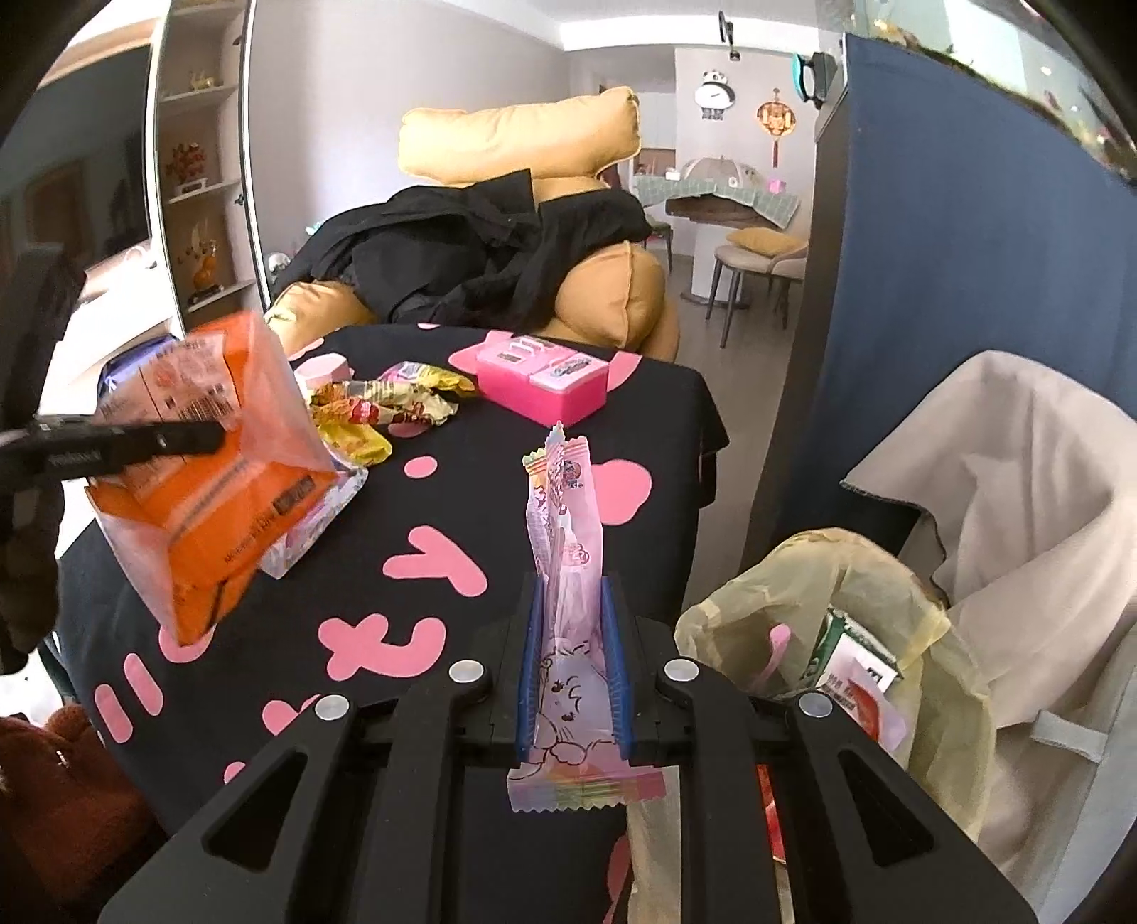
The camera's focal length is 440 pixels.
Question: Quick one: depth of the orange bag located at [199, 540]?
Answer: 6.8 in

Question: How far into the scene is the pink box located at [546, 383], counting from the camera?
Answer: 14.5 in

